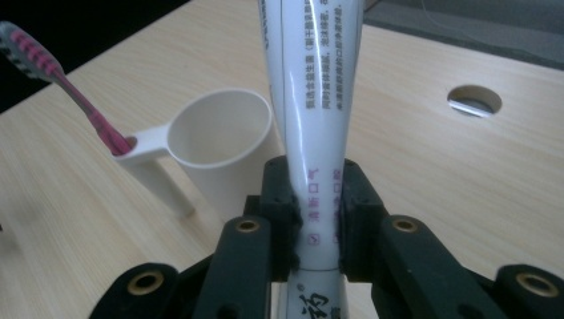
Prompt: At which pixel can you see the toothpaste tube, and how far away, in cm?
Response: (313, 100), 8 cm

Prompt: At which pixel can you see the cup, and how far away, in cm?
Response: (222, 142), 24 cm

